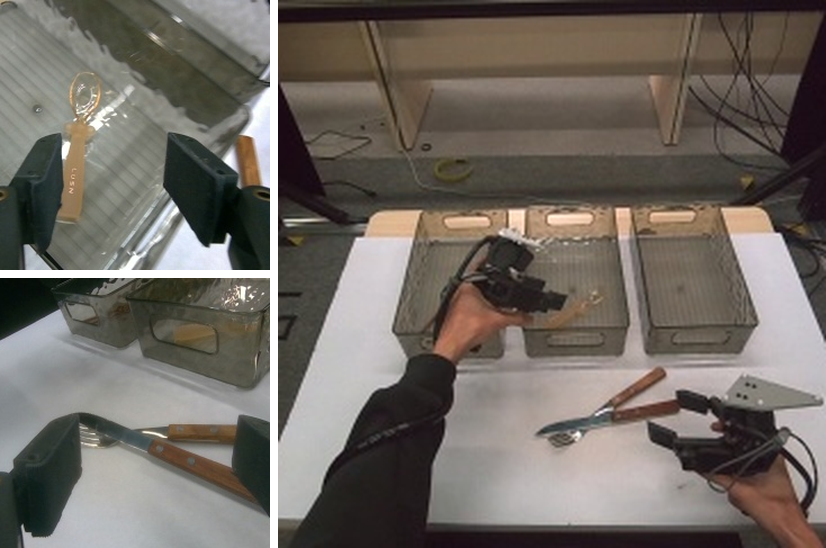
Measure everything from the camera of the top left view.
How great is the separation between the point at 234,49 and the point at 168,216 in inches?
9.27

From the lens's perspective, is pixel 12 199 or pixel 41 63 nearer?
pixel 12 199

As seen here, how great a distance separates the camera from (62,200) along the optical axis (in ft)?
0.551

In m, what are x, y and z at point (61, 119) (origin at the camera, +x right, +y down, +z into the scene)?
(-0.066, -0.014, 0.212)

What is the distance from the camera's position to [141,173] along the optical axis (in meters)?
0.216

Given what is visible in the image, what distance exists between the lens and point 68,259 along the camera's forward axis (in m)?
0.166

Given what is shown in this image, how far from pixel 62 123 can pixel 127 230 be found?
105 millimetres

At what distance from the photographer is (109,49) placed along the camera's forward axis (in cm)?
22.0

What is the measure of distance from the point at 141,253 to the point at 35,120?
13.8cm

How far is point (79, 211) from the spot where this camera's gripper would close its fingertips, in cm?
8.4

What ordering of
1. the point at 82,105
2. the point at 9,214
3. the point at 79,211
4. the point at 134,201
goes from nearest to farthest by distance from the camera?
1. the point at 9,214
2. the point at 79,211
3. the point at 134,201
4. the point at 82,105

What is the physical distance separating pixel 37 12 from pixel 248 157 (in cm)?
26.1

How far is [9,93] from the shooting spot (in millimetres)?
206

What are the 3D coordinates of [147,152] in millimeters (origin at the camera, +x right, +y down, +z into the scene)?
(11, 16, 228)

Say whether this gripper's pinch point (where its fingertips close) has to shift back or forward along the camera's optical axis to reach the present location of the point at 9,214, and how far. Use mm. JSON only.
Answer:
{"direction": "back", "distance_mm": 57}

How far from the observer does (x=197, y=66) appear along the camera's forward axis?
7.11 inches

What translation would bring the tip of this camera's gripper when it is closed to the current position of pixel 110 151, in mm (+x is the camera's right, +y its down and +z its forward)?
(-12, 7, 102)

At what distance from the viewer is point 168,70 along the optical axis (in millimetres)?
195

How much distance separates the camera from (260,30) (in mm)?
317

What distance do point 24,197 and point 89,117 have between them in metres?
0.159

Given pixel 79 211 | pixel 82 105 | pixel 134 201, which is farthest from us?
pixel 82 105

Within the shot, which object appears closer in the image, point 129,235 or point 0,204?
point 0,204

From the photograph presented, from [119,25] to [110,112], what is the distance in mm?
77

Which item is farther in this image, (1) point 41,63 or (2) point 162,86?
(1) point 41,63

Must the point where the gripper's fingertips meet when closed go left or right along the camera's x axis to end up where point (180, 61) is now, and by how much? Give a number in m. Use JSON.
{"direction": "right", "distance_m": 0.042}

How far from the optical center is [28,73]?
0.729ft

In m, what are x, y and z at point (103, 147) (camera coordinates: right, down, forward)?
(-0.029, 0.011, 0.214)
